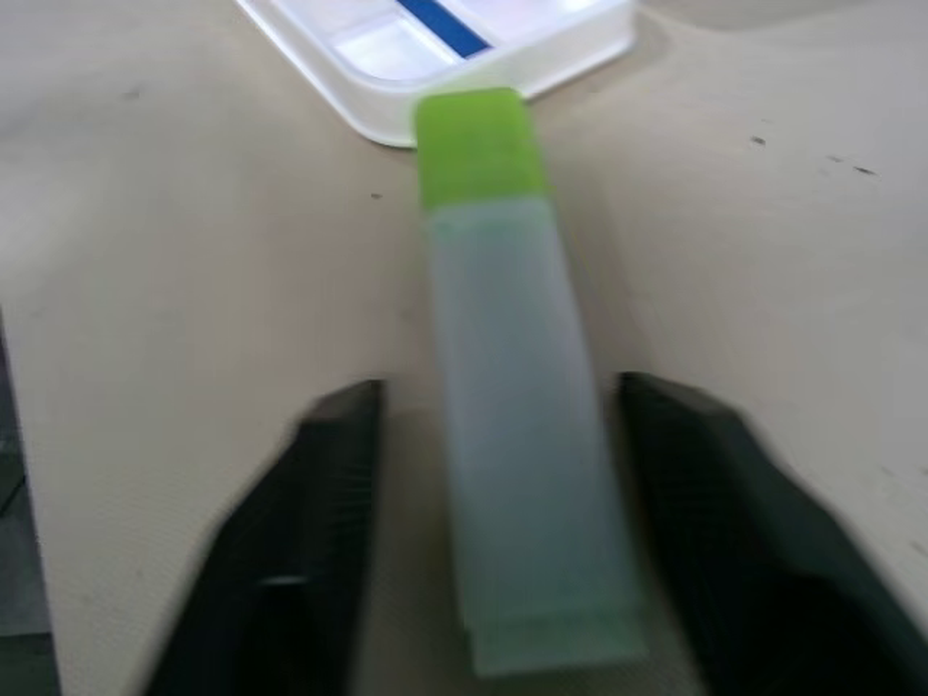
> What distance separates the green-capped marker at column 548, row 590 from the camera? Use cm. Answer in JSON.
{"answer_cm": 7.5}
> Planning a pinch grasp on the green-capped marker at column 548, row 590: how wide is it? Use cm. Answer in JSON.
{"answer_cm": 2.3}
